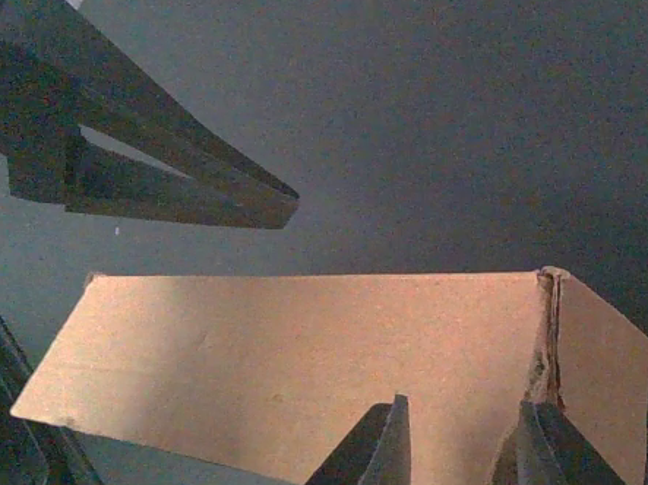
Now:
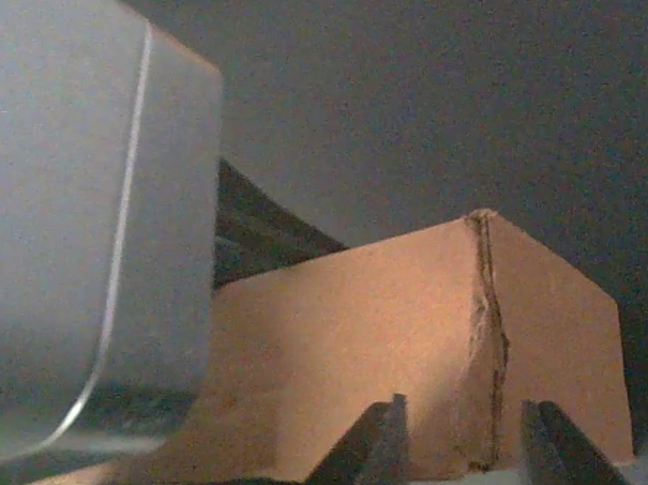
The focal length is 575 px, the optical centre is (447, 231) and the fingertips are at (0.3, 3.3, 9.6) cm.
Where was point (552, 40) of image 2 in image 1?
[567, 64]
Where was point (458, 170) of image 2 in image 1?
[472, 185]
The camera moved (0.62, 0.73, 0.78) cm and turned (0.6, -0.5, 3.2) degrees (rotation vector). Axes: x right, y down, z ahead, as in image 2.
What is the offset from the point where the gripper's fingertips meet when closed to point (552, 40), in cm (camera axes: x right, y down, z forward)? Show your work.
Match in image 1: (567, 64)
Lens distortion: small
With the camera's turn undone = (567, 64) rotated by (-0.6, 0.5, -3.2) degrees = (563, 64)
Disparity in y = 64 - 40 = 24 px
Pixels from centre = 64 - 231 = -167 px
Depth = (focal length * move down - pixels from centre * move ahead) / disparity = (575 * 0.73 - (-167) * 0.78) / 24 = (419.75 - (-130.26)) / 24 = 550.01 / 24 = 22.9 cm
Right of the camera = (x - centre x) * depth / focal length = (552 - 447) * 22.9 / 575 = 4.2 cm
Down from the camera = (y - centre y) * depth / focal length = (40 - 231) * 22.9 / 575 = -7.6 cm
Offset = (right, down, depth) - fingertips = (4.2, -7.6, 22.9) - (0.3, 3.3, 9.6) = (3.9, -10.9, 13.3) cm
Between the fingers? no
